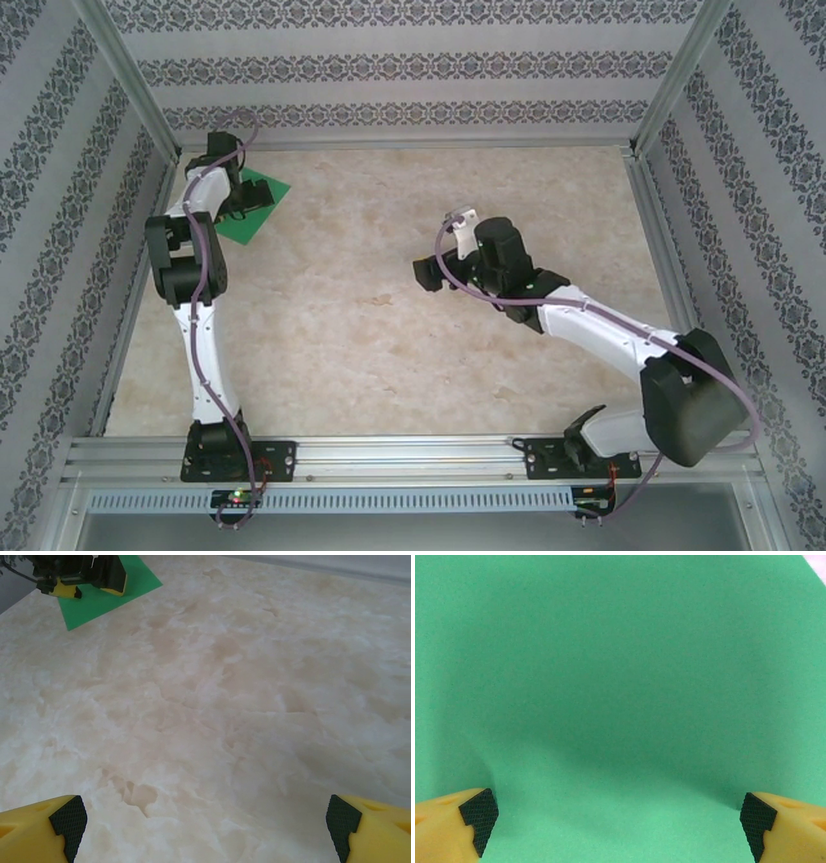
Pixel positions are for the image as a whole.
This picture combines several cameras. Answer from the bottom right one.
how far ahead of the gripper tips is the green sheet at pixel column 621, row 715 along its axis
Report lengths in centimetres. Format: JSON
Answer:
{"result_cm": 1.4}
left/right distance from the fingertips to the green sheet at pixel column 621, row 715
Report lengths in centimetres. Format: JSON Use signs: + is right.
Answer:
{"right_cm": 0.1}
To have my jaws aim straight at the green sheet at pixel column 621, row 715, which way in my camera view: up or down? Format: JSON
Answer:
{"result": "up"}
